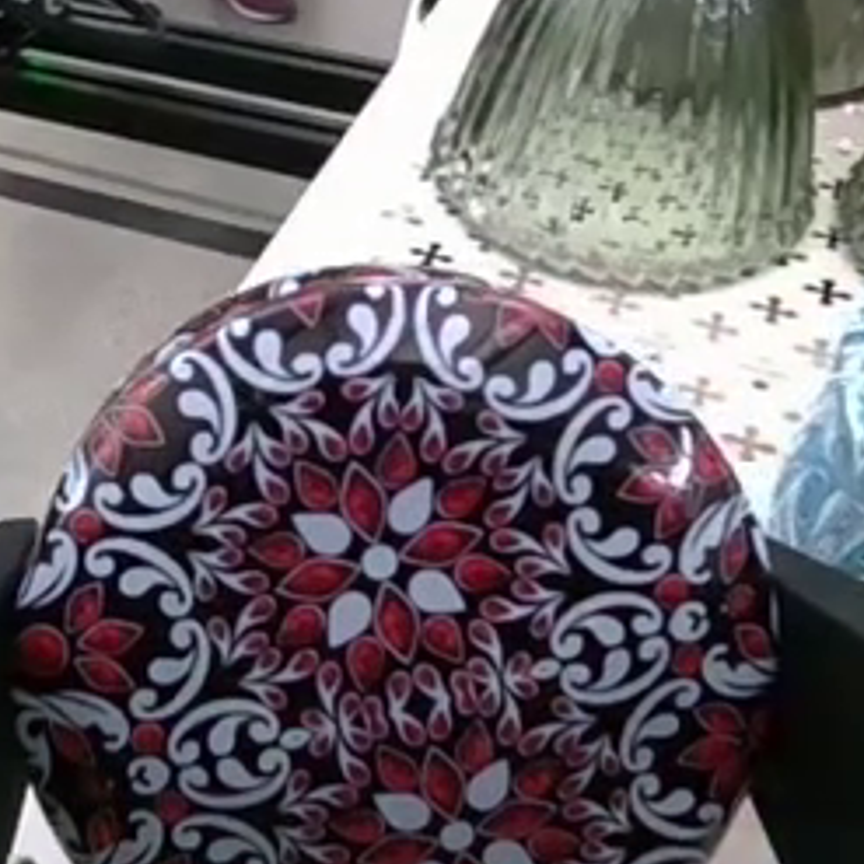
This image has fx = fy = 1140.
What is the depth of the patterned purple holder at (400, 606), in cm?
9.2
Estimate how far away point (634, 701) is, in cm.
8.9
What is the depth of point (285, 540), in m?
0.088
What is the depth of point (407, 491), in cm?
8.7
